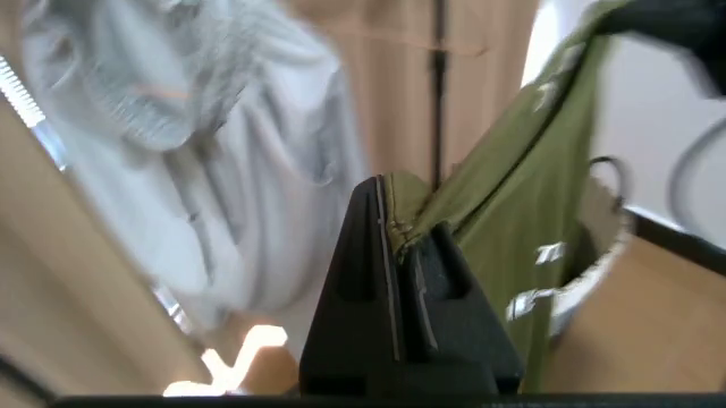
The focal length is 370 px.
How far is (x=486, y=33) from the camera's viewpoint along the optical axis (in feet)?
3.340

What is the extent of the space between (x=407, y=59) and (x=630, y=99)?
83.6 centimetres

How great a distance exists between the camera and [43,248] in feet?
2.013

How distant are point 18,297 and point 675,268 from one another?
70.67 inches

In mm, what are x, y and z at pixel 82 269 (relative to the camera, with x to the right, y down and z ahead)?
(-502, 120, 662)

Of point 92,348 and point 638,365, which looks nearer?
point 92,348

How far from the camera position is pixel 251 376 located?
1028 millimetres

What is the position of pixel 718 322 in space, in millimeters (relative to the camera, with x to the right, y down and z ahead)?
(1090, 366, 1115)

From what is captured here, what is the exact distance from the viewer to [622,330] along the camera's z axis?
3.661 feet

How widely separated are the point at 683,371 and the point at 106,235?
146.5cm

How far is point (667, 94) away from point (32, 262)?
163.7 cm

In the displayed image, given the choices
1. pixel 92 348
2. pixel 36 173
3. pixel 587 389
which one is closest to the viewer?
pixel 36 173

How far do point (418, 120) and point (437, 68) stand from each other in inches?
14.71

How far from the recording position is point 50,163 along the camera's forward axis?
562mm

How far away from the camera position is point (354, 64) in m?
0.816

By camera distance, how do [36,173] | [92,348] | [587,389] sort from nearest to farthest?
[36,173]
[92,348]
[587,389]

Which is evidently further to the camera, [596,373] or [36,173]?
[596,373]

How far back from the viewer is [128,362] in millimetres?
819

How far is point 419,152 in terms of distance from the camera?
1.057m

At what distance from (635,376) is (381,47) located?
1119 millimetres

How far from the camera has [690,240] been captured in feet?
4.135

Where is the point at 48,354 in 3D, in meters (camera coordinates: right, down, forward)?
(-0.585, 0.285, 0.687)
